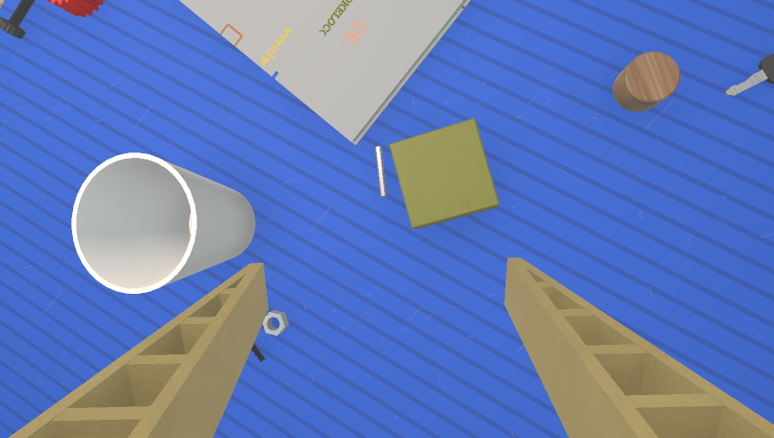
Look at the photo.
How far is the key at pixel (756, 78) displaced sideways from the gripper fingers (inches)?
right by 9.4
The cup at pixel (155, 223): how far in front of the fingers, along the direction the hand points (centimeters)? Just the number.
17.7
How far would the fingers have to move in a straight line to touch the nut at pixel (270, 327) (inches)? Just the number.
8.8
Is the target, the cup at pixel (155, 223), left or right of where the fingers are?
left
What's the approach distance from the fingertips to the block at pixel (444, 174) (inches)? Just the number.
5.3
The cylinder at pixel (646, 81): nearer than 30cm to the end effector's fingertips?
Yes.
